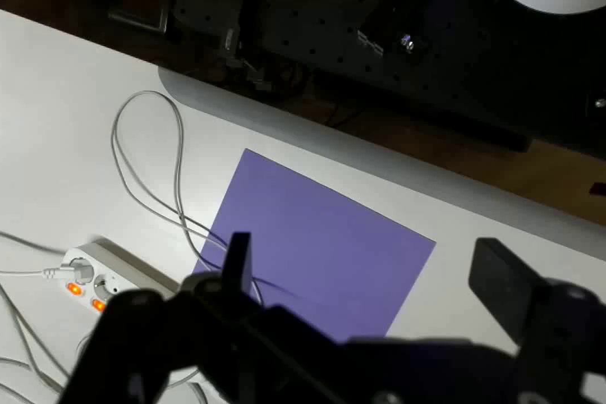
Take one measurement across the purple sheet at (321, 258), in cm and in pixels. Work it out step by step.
Physical size ≈ 25.6 cm
Edge pixels: (220, 207), (404, 300)
Size in the image = sqrt((404 - 220)^2 + (300 - 207)^2) = 206 px
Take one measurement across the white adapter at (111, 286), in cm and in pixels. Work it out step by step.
Physical size ≈ 8.5 cm
Edge pixels: (96, 311), (131, 255)
Size in the image = sqrt((131 - 96)^2 + (311 - 255)^2) = 66 px
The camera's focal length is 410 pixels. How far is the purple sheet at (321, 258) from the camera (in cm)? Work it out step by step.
Distance = focal length * physical size / size in the image = 410 * 25.6 / 206 = 51.0 cm
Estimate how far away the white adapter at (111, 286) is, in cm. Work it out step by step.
Distance = focal length * physical size / size in the image = 410 * 8.5 / 66 = 52.8 cm
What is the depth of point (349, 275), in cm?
50.9
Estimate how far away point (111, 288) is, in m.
0.561
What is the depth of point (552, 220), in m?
0.464
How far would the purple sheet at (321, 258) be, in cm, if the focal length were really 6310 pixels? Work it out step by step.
Distance = focal length * physical size / size in the image = 6310 * 25.6 / 206 = 784.2 cm
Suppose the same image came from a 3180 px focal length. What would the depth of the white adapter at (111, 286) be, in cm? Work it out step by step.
Distance = focal length * physical size / size in the image = 3180 * 8.5 / 66 = 409.5 cm
